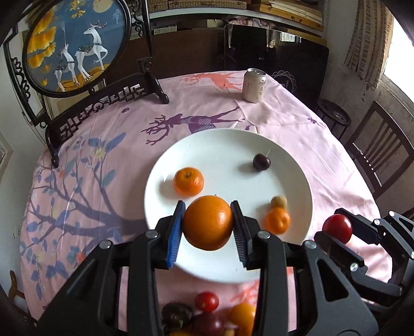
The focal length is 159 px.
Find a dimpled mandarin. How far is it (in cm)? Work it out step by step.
Position in the image: (188, 181)
Edges: (174, 189), (202, 175)
Apparent span = sqrt((202 - 174)^2 + (189 - 175)^2) = 31 px
Real span ≈ 4.6 cm
Distance from the camera = focal length * real span / apparent span = 159 * 4.6 / 31 = 23.6 cm
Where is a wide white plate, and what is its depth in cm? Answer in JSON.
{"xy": [233, 145], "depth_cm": 29.4}
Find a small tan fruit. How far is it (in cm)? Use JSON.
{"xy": [279, 201], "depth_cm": 20.9}
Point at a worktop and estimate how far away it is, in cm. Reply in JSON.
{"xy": [108, 145], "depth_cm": 31.6}
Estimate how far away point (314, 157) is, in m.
0.291
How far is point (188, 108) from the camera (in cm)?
39.5
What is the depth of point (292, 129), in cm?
34.1
